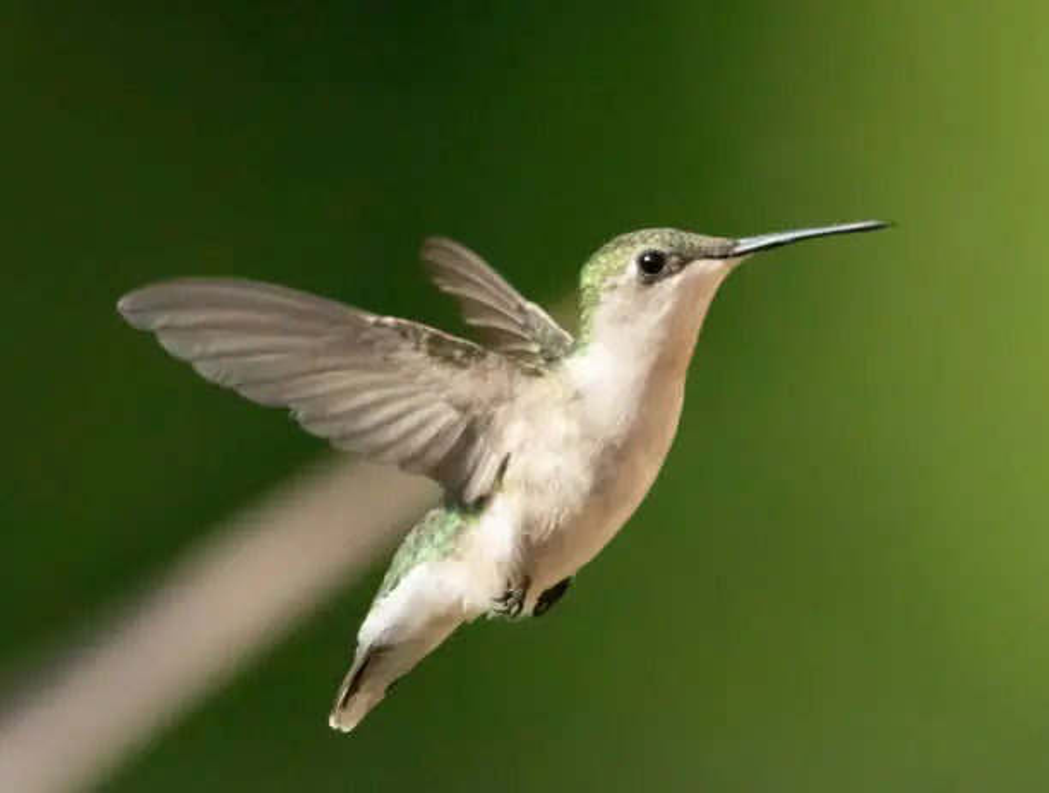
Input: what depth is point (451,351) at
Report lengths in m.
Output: 0.21m
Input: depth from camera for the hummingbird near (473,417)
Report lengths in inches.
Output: 9in
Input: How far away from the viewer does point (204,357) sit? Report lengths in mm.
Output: 197mm
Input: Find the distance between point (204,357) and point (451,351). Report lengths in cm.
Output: 3cm
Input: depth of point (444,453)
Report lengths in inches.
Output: 9in
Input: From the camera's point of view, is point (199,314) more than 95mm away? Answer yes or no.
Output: Yes
